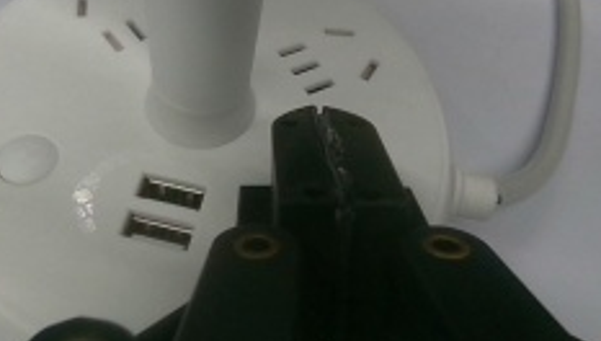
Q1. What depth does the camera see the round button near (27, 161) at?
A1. About 11.0 cm.

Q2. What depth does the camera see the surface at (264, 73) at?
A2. About 13.1 cm.

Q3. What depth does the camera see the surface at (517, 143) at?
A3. About 17.3 cm.

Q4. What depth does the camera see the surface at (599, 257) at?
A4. About 15.7 cm.

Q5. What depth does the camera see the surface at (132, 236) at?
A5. About 10.5 cm.

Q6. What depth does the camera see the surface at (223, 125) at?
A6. About 11.6 cm.

